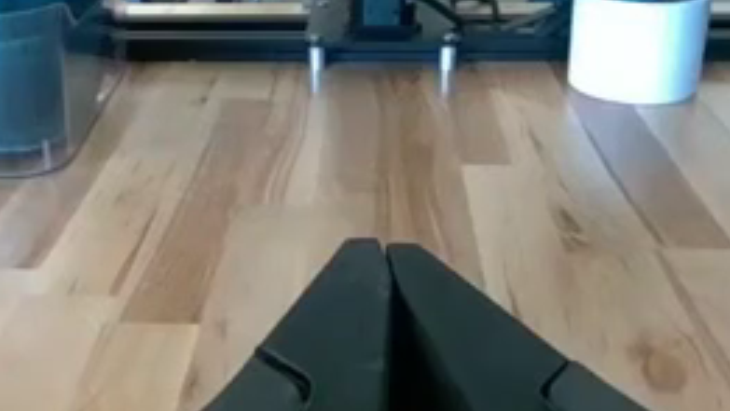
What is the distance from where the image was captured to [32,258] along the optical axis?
45.7cm

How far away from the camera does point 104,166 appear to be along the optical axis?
0.556 m

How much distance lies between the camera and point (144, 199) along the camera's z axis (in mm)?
514

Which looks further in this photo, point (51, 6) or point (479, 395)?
point (51, 6)

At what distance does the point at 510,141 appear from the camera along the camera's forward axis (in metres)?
0.585

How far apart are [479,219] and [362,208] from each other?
2.56 inches

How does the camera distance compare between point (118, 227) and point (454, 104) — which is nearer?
point (118, 227)

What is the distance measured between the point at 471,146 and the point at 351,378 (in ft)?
1.695

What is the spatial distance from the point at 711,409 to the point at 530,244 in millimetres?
133

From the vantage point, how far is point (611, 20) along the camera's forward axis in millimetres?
629

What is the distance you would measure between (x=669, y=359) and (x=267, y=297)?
0.179m

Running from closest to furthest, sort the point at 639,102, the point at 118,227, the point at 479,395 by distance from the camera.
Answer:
the point at 479,395 → the point at 118,227 → the point at 639,102

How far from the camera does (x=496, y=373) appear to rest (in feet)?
0.244

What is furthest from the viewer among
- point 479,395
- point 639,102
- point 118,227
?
point 639,102

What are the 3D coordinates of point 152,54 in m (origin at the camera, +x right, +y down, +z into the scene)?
(-0.176, -0.125, 0.734)

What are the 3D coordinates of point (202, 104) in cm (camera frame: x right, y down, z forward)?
(-11.8, -7.3, 64.7)

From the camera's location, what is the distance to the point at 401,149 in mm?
577

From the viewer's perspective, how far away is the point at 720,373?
387 millimetres

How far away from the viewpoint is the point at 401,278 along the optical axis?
0.095m

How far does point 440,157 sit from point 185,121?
179 millimetres

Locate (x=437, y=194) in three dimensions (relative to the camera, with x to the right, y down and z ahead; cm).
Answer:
(4.1, -0.7, 52.3)

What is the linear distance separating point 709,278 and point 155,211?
0.290 m
